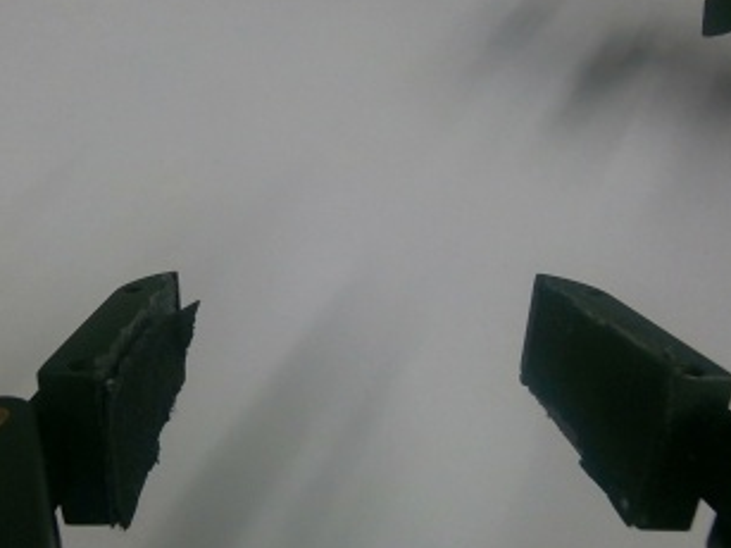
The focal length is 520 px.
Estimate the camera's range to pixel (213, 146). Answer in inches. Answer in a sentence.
The depth of pixel (213, 146) is 10.1 in.
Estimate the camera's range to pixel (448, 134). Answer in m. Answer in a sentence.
Pixel (448, 134) sits 0.298 m from the camera.
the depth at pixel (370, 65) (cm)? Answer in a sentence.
Measured from the camera, pixel (370, 65) is 31.5 cm away.
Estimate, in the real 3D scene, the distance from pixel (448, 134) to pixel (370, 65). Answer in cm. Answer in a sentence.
In the real scene, pixel (448, 134) and pixel (370, 65) are separated by 6.7 cm, point to point.
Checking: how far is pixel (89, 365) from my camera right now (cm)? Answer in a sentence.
Looking through the camera, pixel (89, 365) is about 6.5 cm away.
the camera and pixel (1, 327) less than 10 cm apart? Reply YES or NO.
NO
